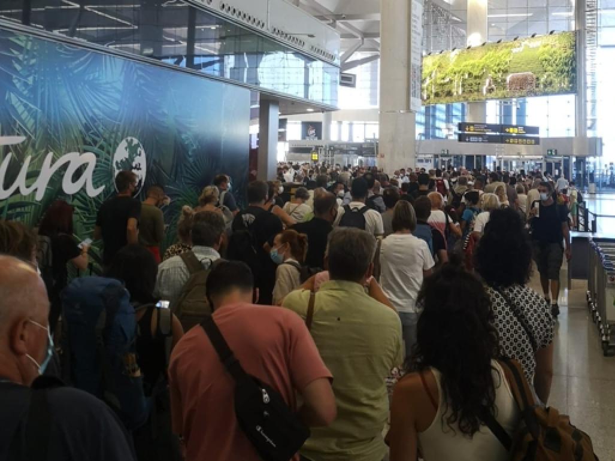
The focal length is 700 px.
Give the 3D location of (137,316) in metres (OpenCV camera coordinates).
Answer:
(-0.83, 0.42, 3.44)

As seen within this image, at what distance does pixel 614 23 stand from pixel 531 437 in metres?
49.6

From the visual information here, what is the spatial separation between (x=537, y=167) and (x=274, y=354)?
47893mm

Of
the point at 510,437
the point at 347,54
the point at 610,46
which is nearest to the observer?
the point at 510,437

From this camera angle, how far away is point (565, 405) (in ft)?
19.3

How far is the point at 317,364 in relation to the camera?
253 cm

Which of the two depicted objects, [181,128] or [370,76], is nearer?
[181,128]

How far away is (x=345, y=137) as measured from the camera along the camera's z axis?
7592 centimetres

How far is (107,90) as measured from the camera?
982 cm

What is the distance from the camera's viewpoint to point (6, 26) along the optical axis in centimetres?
799

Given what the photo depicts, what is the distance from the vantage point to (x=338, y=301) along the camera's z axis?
3.14m

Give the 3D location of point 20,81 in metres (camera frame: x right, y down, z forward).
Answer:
(-3.34, -1.74, 8.25)

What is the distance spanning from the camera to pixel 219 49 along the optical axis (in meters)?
12.8

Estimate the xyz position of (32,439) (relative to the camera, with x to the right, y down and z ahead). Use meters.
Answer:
(-0.57, 0.43, 1.46)

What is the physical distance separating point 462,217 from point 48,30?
6.16 m

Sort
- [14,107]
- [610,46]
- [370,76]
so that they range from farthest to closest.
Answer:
[370,76]
[610,46]
[14,107]

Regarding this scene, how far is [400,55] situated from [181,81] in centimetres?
1481

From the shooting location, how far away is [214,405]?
97.7 inches

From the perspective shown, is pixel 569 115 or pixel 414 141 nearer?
pixel 414 141

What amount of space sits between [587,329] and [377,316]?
645cm

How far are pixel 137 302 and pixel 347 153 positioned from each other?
40032 millimetres

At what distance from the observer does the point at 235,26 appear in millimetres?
13337

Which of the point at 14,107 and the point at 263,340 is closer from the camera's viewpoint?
the point at 263,340
